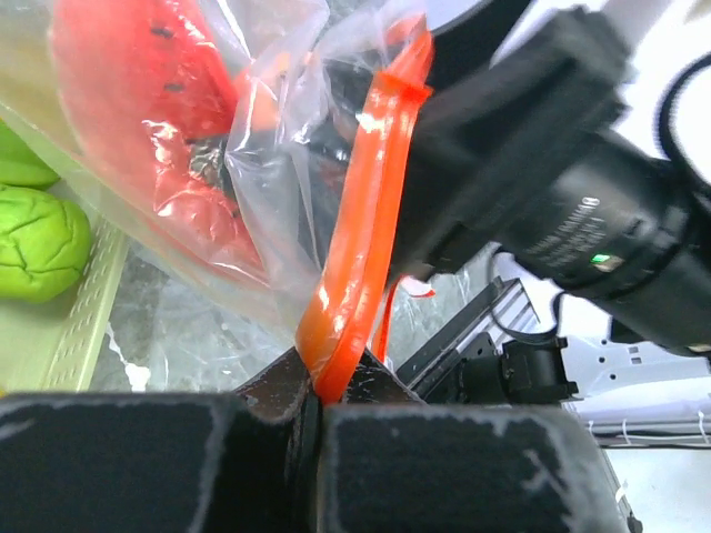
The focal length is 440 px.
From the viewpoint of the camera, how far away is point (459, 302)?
634 mm

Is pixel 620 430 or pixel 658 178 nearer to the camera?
pixel 658 178

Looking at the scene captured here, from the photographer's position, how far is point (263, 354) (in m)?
0.382

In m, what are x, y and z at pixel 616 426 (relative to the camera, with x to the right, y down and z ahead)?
(0.447, 0.270, 0.735)

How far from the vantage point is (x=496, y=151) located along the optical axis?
10.6 cm

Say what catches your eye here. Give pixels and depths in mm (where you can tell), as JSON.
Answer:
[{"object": "green toy fruit", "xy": [40, 239], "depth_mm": 234}, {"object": "zip-top bag", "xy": [267, 167], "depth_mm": 139}, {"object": "toy watermelon slice", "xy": [132, 100]}, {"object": "yellow-green tray", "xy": [83, 321], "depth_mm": 246}, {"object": "orange zipper", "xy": [368, 233], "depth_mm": 91}]

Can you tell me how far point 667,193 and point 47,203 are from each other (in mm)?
297

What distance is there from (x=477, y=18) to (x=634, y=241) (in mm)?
103

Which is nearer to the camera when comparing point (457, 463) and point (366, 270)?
point (457, 463)

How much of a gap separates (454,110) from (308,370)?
72 millimetres

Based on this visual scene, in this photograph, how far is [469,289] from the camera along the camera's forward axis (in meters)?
0.665

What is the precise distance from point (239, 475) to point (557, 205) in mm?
128

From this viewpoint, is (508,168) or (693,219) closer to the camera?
(508,168)

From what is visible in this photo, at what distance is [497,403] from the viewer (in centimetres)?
52.0

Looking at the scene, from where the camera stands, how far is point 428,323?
56.6 cm

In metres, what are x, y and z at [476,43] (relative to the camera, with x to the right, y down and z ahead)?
(0.049, -0.091, 0.174)

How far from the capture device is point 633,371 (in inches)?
16.57

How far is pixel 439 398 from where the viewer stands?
0.524m
